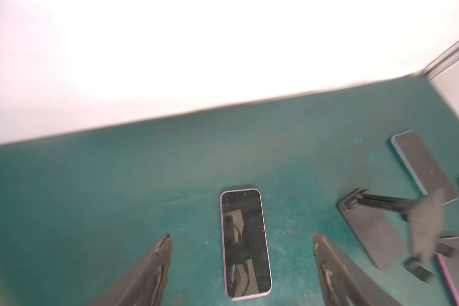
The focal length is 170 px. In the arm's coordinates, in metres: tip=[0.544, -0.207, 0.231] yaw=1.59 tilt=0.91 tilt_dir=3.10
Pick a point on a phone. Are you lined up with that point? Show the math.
Phone: pixel (245, 250)
Going straight down, the gripper lands at: (230, 238)
Error right in the picture ≈ 0.027 m
Error up in the picture ≈ -0.017 m
Picture right, in the arm's axes = (cos(yaw), sin(yaw)) = (cos(1.59), sin(1.59)) = (-0.019, 1.000)
Picture up, in the arm's axes = (-sin(yaw), cos(yaw)) = (-1.000, -0.019)
Move = error right · picture right + error up · picture up = 0.027 · (-0.019, 1.000) + (-0.017) · (-1.000, -0.019) = (0.016, 0.027) m
New position = tip + move = (0.544, -0.207) + (0.016, 0.027) = (0.560, -0.180) m
Distance to move = √(0.016² + 0.027²) = 0.031 m
Lined up (within 0.02 m)? 0.031 ≥ 0.02, so no
